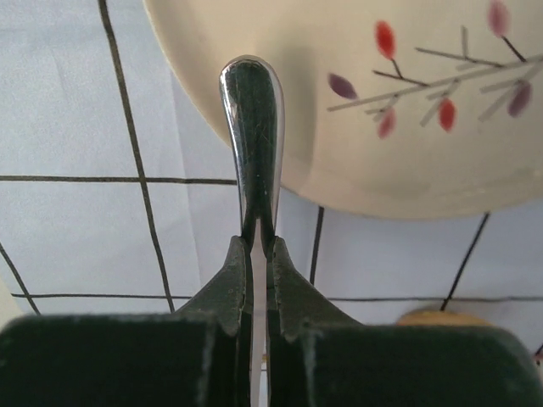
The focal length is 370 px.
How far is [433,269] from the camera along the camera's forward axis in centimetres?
20.3

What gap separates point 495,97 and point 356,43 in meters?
0.058

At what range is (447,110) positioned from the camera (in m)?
0.140

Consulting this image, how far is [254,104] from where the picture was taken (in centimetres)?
11.5

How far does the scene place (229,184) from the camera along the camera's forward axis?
0.547 feet

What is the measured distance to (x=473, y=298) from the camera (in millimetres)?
219

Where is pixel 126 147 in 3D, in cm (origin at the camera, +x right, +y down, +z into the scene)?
(-6.2, -2.4, 15.4)

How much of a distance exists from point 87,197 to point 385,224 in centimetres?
14.4

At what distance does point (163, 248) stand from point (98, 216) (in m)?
0.035

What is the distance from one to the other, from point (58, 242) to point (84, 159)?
0.057m

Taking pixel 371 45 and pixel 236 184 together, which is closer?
pixel 371 45

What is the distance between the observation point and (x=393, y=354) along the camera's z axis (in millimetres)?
31

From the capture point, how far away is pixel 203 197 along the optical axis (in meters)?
0.171

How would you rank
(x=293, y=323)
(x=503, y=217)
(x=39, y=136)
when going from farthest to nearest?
(x=503, y=217) > (x=39, y=136) > (x=293, y=323)

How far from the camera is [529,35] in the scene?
12.4 centimetres

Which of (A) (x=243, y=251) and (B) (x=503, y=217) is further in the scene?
(B) (x=503, y=217)

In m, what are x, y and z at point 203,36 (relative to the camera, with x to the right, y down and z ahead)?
(-0.023, -0.056, 0.121)
